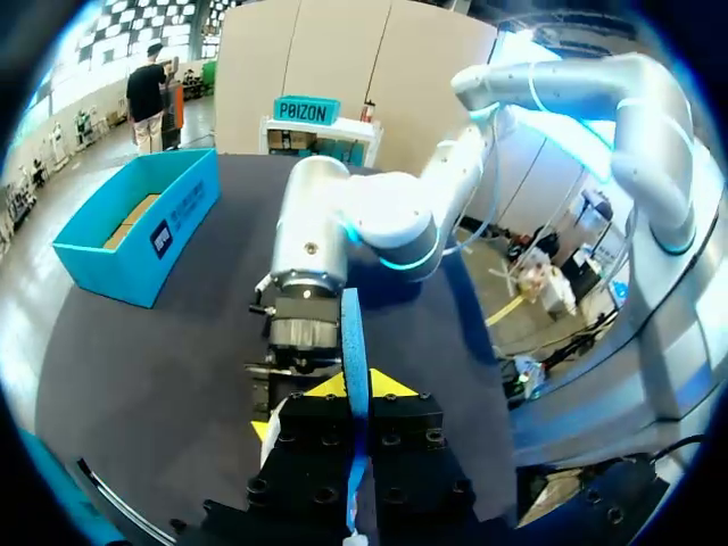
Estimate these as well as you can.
Query: Estimate the distance between the camera and point x=526, y=254.
Result: It's 1.84 meters away.
Query: i need the depth for point x=437, y=168
Result: The depth is 0.35 meters.
Query: camera to point x=262, y=232 distance pls
Result: Its depth is about 0.48 meters.
Query: Tell me if point x=407, y=79 is beyond 0.66 meters from the camera. Answer yes or no.
Result: yes
Query: Note to self: check how much farther point x=488, y=242 is from the camera than point x=399, y=77.
Result: Looks like 0.83 meters.
Query: Not the pixel distance, the real one: how far is point x=407, y=79 from point x=504, y=299?
Result: The distance is about 1.88 meters.
Query: Estimate how far from the lens point x=504, y=299 is.
Result: The camera is 1.67 meters from point x=504, y=299.
